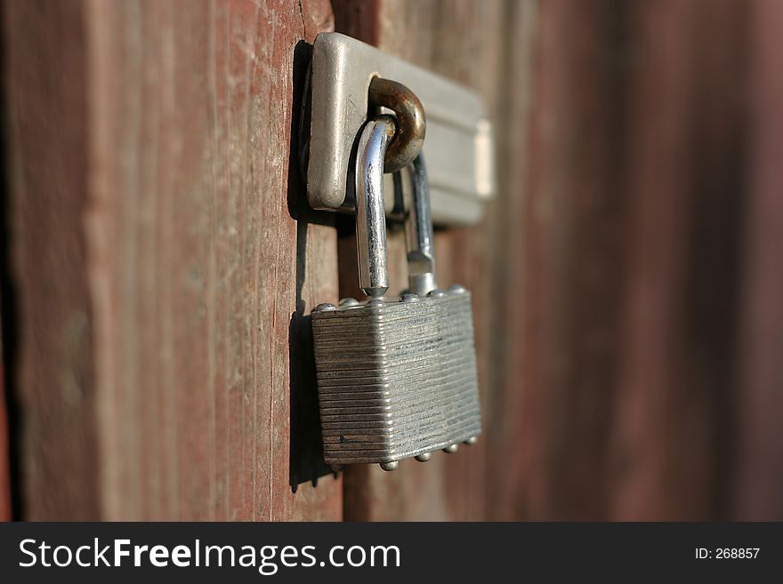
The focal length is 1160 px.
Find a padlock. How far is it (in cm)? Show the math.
Pixel: (398, 340)
Endpoints: (387, 116), (395, 468)
Apparent span = √((395 − 387)² + (468 − 116)²) = 352 px
Real span ≈ 7.0 cm
Depth = focal length × real span ÷ apparent span = 1160 × 7.0 ÷ 352 = 23.1 cm
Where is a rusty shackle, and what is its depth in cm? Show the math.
Pixel: (405, 122)
Endpoints: (390, 79), (408, 164)
Apparent span = √((408 − 390)² + (164 − 79)²) = 87 px
Real span ≈ 1.8 cm
Depth = focal length × real span ÷ apparent span = 1160 × 1.8 ÷ 87 = 24.0 cm
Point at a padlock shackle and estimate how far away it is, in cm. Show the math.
Pixel: (372, 204)
Endpoints: (370, 297), (377, 116)
Apparent span = √((377 − 370)² + (297 − 116)²) = 181 px
Real span ≈ 3.6 cm
Depth = focal length × real span ÷ apparent span = 1160 × 3.6 ÷ 181 = 23.1 cm
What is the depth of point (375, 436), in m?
0.226
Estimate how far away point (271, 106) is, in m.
0.222
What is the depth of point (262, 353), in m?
0.222
